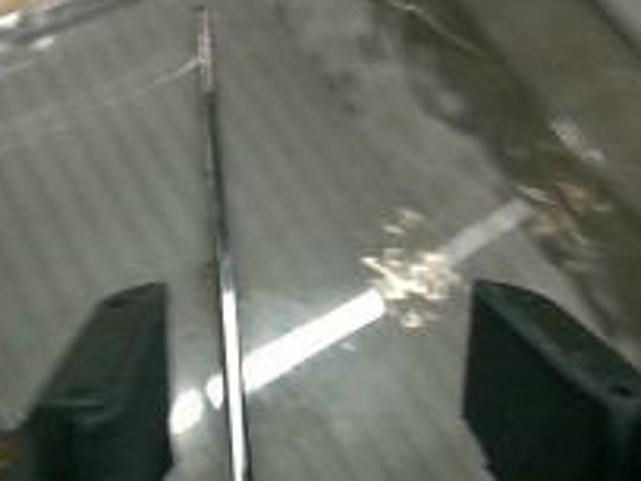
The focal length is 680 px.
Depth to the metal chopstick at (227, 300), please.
Close to 8.4 in.
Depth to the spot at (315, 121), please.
Close to 9.8 in.
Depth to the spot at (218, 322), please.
Close to 8.3 in.
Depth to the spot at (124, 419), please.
Close to 2.8 in.
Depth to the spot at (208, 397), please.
Close to 7.8 in.
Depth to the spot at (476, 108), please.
Close to 10.3 in.
